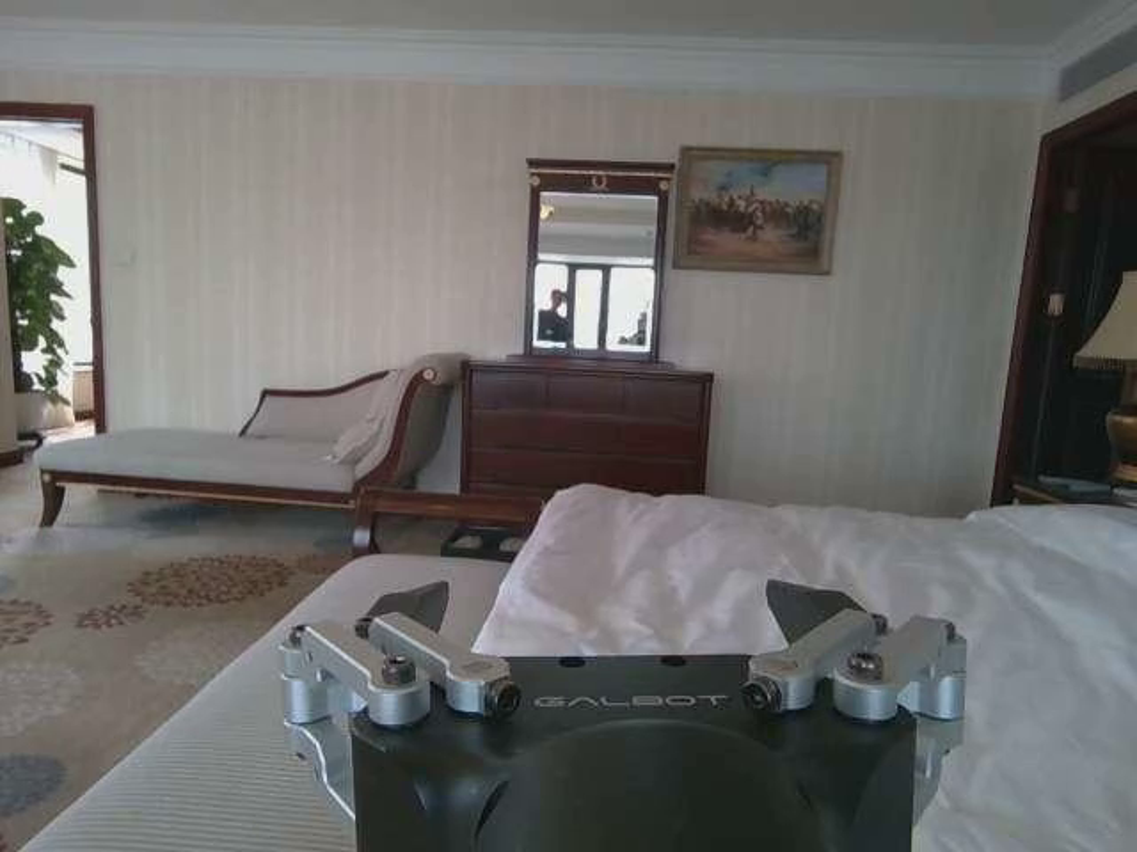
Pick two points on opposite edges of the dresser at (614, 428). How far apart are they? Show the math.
True size ≈ 111.8 cm
Edges: (464, 424), (708, 431)
Size in pixels = √((708 − 464)² + (431 − 424)²) = 244 px
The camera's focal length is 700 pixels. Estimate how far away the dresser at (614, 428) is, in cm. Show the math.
Distance from the camera = focal length × true size ÷ size in pixels = 700 × 111.8 ÷ 244 = 320.7 cm
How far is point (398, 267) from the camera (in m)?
3.64
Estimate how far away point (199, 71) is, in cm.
352.9
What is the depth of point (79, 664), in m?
1.98
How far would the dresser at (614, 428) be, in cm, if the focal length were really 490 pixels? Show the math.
Distance from the camera = focal length × true size ÷ size in pixels = 490 × 111.8 ÷ 244 = 224.5 cm
